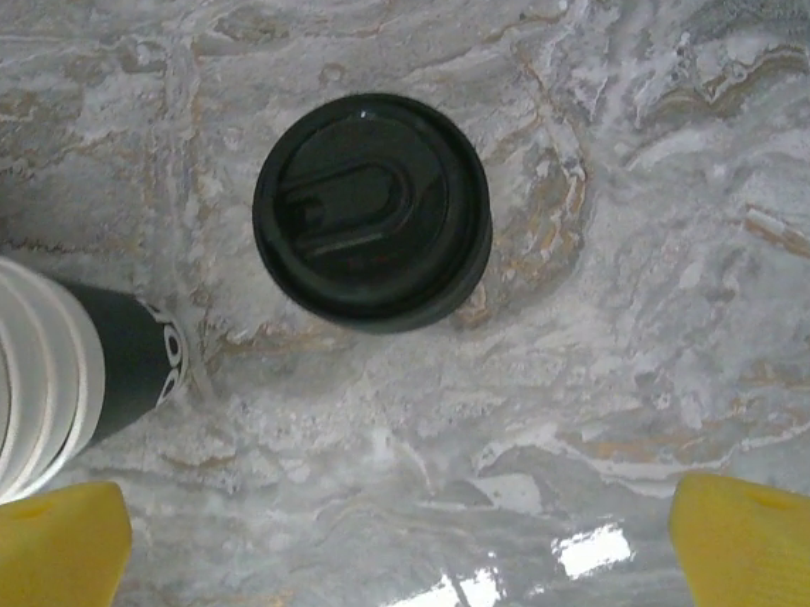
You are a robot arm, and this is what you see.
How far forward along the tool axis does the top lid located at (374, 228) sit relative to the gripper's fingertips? Approx. 11.4 cm
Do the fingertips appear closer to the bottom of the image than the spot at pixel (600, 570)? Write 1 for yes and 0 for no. 0
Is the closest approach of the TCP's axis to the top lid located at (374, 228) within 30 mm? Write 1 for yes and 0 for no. 1
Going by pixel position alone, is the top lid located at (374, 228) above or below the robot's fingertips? Above
